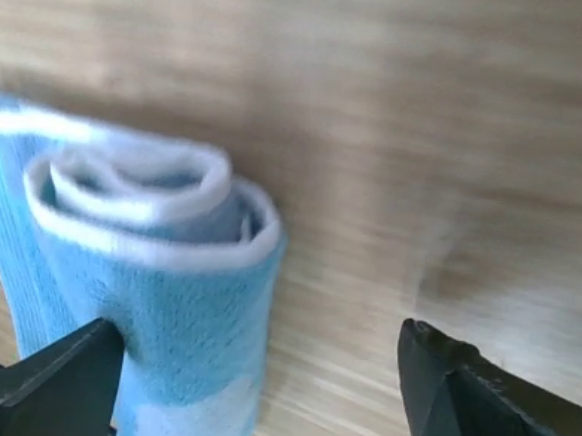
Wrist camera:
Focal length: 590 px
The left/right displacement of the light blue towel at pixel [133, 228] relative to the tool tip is 2.7 centimetres left.
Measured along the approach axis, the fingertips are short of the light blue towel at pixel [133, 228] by 0.7 centimetres.
